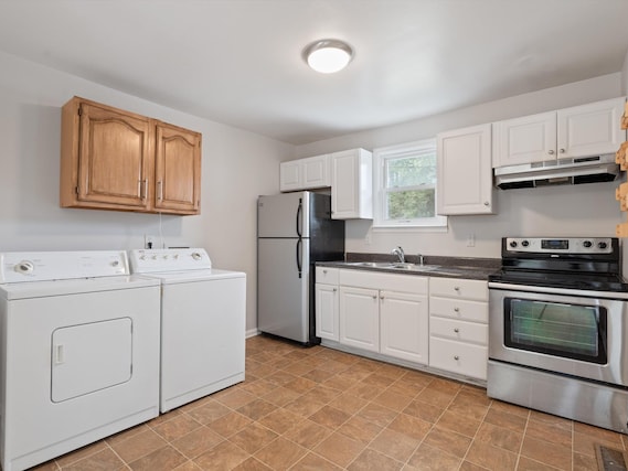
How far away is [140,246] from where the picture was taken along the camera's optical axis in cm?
304

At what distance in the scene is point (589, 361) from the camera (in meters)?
2.14

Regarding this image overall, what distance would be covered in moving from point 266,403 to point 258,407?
80 mm

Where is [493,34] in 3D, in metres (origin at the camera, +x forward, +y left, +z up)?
(2.13, -1.12, 1.25)

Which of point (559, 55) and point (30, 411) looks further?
point (559, 55)

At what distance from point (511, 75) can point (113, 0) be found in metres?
2.73

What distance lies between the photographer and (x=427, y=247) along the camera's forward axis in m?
3.54

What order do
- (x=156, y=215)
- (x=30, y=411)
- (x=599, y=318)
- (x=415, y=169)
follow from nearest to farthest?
(x=30, y=411) → (x=599, y=318) → (x=156, y=215) → (x=415, y=169)

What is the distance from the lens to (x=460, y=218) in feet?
10.9

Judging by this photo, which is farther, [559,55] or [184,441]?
[559,55]

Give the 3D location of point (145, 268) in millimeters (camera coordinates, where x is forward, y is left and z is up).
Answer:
(2694, 1324, -260)

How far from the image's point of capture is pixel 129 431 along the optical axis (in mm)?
2117

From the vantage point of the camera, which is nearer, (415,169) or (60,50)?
(60,50)

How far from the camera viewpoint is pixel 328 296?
3603mm

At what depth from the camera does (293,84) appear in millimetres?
2837

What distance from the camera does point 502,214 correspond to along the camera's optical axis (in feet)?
10.1

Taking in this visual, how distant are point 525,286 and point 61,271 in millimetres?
3132

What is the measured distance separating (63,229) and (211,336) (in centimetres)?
137

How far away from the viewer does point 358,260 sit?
406 centimetres

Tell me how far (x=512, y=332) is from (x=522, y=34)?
1964 millimetres

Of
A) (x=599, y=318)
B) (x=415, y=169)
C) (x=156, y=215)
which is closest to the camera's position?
(x=599, y=318)

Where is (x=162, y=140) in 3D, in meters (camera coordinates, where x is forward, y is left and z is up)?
(2.84, 1.25, 0.79)

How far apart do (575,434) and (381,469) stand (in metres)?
1.26
